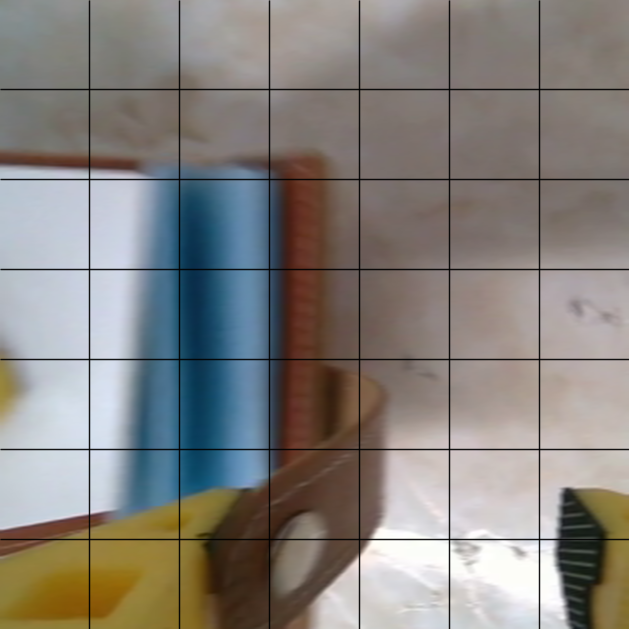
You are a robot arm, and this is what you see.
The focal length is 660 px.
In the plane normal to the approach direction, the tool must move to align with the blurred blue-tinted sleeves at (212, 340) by 3.9 centimeters to the left and 0.2 centimeters up.
